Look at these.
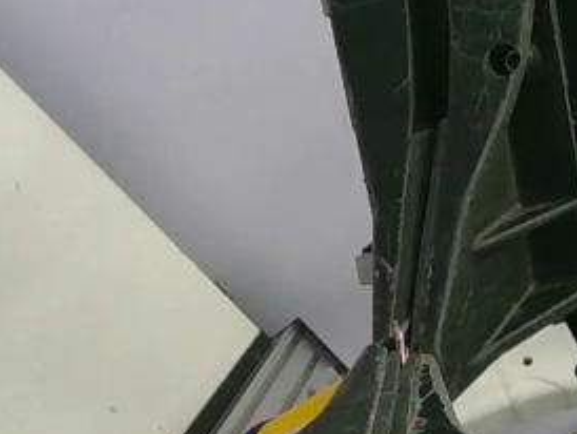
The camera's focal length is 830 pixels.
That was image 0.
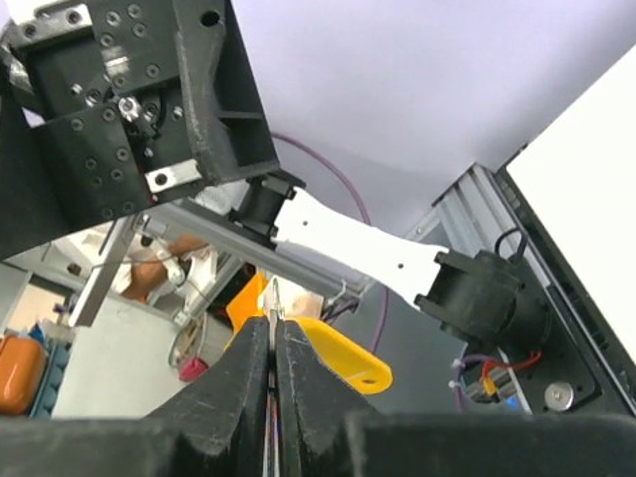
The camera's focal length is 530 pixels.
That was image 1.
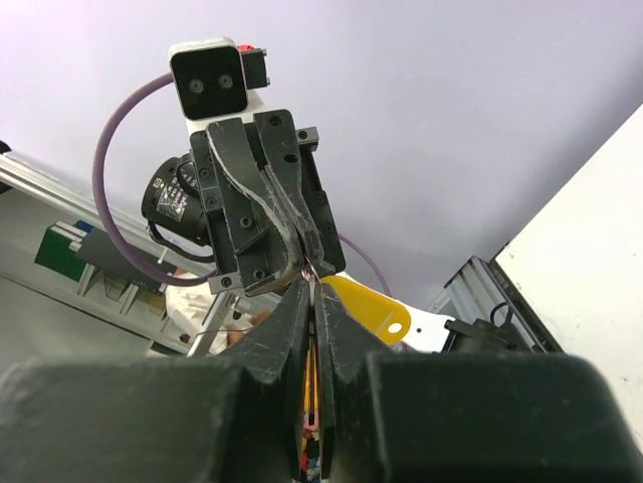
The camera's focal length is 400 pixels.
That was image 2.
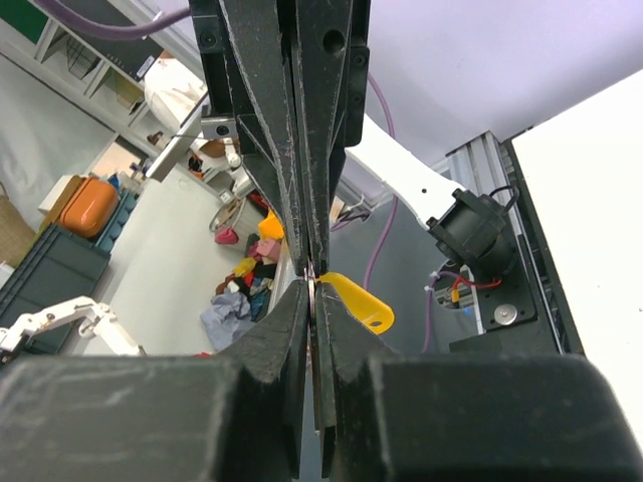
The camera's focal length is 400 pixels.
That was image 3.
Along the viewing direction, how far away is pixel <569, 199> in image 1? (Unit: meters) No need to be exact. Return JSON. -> {"result_m": 0.63}
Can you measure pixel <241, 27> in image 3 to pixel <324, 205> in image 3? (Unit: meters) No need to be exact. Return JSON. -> {"result_m": 0.07}
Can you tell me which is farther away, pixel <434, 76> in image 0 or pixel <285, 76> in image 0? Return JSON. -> {"result": "pixel <285, 76> in image 0"}
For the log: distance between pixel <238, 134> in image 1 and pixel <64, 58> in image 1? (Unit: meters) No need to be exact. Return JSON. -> {"result_m": 0.09}
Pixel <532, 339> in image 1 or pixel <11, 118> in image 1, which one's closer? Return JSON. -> {"result": "pixel <11, 118> in image 1"}
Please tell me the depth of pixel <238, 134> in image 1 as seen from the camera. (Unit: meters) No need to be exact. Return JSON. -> {"result_m": 0.22}
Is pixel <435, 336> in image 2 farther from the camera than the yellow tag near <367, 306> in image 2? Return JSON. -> {"result": true}
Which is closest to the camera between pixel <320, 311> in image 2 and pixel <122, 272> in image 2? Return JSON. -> {"result": "pixel <320, 311> in image 2"}
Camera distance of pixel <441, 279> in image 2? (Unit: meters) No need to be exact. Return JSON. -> {"result_m": 0.82}
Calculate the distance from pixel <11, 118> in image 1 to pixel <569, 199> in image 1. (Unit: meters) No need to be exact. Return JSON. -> {"result_m": 0.59}
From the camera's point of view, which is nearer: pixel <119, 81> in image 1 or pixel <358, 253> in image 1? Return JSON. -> {"result": "pixel <119, 81> in image 1"}
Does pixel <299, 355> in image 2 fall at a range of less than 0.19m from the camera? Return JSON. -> {"result": true}
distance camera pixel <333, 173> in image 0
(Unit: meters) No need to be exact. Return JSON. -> {"result_m": 0.83}
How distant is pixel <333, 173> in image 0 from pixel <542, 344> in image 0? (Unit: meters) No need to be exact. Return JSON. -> {"result_m": 0.34}
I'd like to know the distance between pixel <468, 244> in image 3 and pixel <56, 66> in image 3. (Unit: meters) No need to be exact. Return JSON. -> {"result_m": 3.03}
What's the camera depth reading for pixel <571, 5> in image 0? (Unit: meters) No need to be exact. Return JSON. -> {"result_m": 0.21}
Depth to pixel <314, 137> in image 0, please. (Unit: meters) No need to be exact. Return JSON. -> {"result_m": 0.82}
